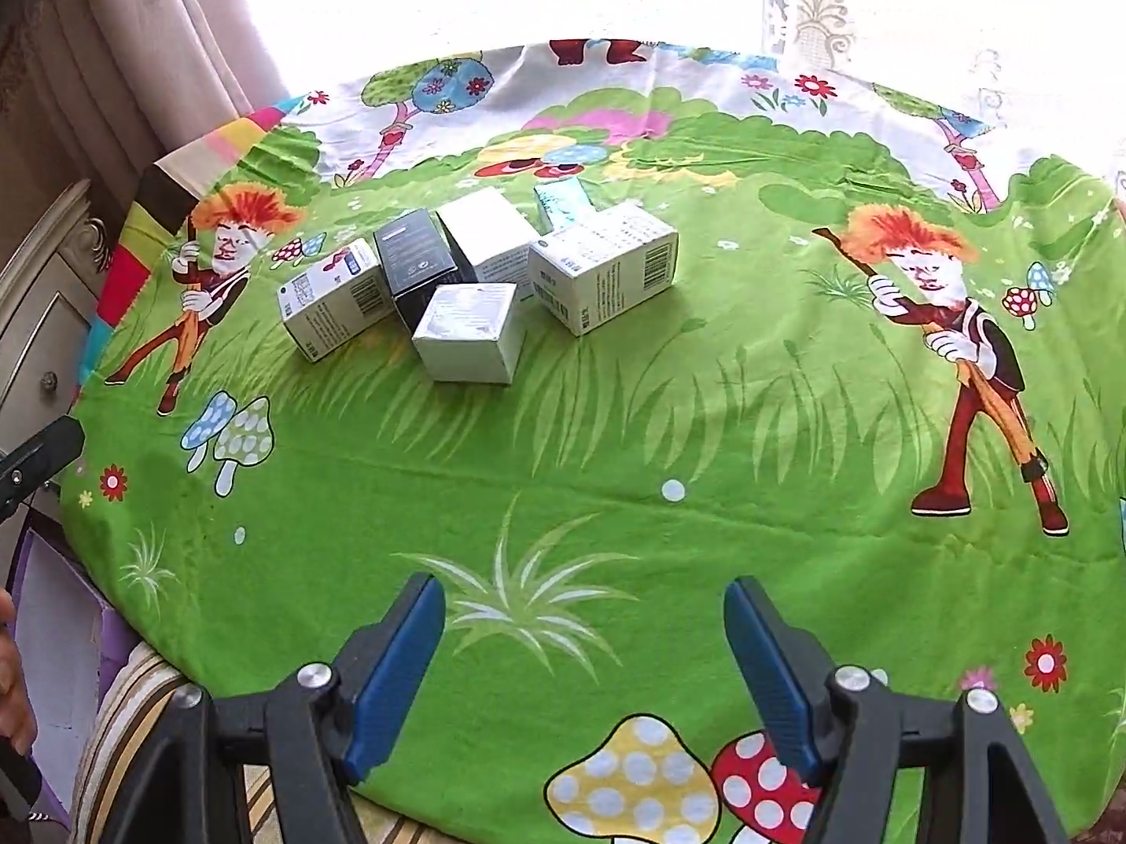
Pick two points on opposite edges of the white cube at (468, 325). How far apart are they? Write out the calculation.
Real span ≈ 4.9 cm
Edges: (466, 381), (470, 284)
Apparent span = √((470 − 466)² + (381 − 284)²) = 97 px
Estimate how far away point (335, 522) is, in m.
0.212
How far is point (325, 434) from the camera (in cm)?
23.9
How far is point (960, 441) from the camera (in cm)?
19.3
